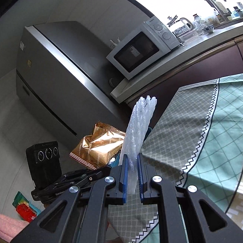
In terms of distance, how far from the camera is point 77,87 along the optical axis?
0.61 m

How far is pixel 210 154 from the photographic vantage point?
0.14 metres

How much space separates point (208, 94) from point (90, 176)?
1.057 feet

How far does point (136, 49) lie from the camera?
0.63 meters

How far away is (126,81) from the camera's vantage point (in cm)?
84.4

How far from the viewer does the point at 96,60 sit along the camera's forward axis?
75.3 cm

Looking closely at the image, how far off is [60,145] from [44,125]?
0.32 meters

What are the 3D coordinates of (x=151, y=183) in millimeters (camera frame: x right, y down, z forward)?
(20, 43, 69)

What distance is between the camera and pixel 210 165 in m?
0.13

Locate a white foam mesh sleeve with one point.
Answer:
(140, 129)

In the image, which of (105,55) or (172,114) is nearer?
(172,114)

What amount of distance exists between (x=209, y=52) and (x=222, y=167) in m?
0.50

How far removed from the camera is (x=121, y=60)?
2.355 ft

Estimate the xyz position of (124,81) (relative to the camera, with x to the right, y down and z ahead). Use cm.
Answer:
(1.8, -29.6, 82.2)

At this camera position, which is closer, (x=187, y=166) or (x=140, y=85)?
(x=187, y=166)

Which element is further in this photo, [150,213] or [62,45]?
[62,45]

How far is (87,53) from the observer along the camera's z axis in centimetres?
72.4

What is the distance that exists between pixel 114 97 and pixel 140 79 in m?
0.20
